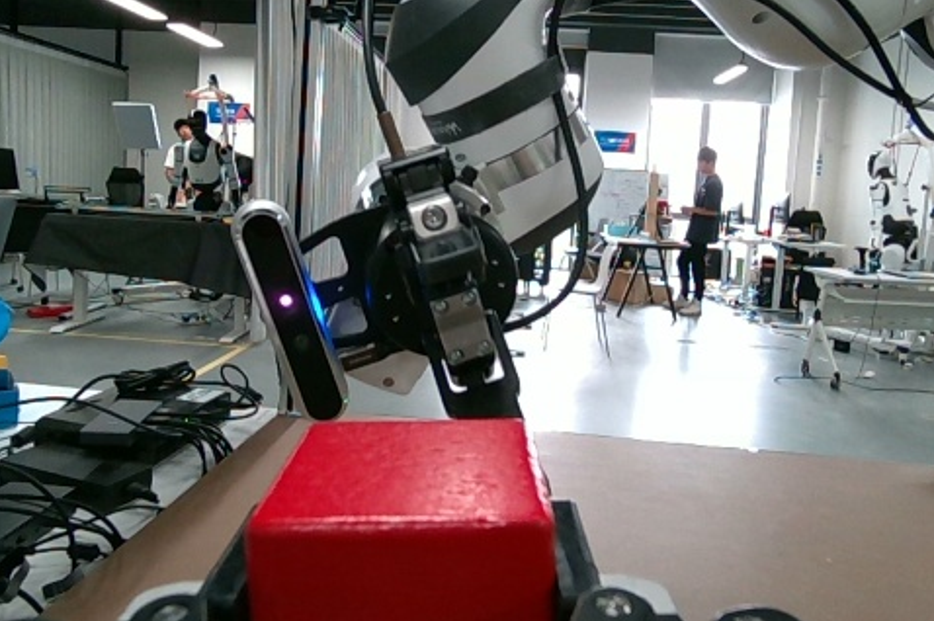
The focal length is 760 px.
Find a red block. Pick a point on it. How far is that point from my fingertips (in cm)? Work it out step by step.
Where the fingertips would meet: pixel (415, 540), depth ~ 16.4 cm
Red block: pixel (403, 569), depth ~ 12.1 cm
Forward = object depth - fingertip depth = 12.1 - 16.4 = -4.3 cm
Right of the fingertips ~ 0.1 cm
Down from the fingertips ~ -1.2 cm
Total distance = sqrt(forward**2 + right**2 + down**2) = sqrt((-4.3)**2 + 0.1**2 + (-1.2)**2) = 4.5 cm
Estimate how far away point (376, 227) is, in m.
0.38
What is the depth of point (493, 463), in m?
0.14
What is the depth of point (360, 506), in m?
0.13
